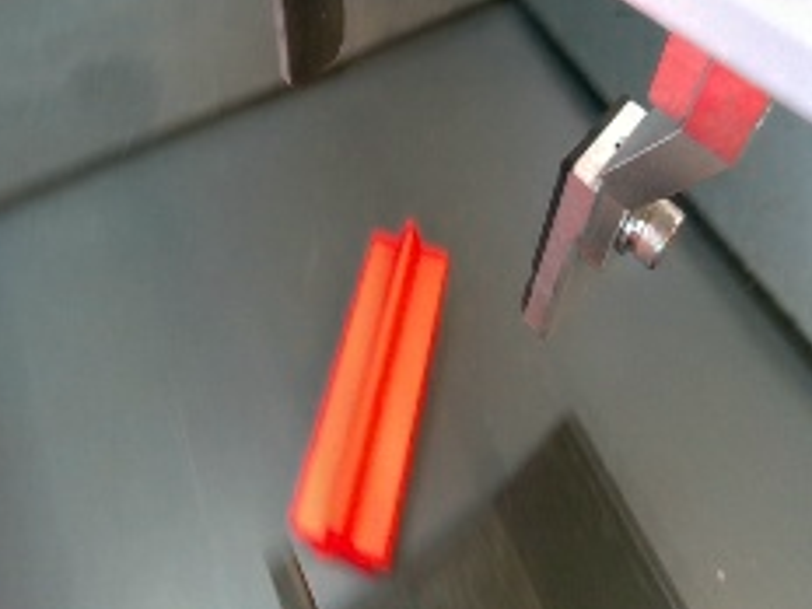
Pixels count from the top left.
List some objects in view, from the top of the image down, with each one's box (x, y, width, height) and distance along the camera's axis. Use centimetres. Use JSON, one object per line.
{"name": "red plastic part", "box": [651, 35, 119, 129], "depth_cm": 8.6}
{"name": "red plastic part", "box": [290, 224, 158, 346], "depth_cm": 18.5}

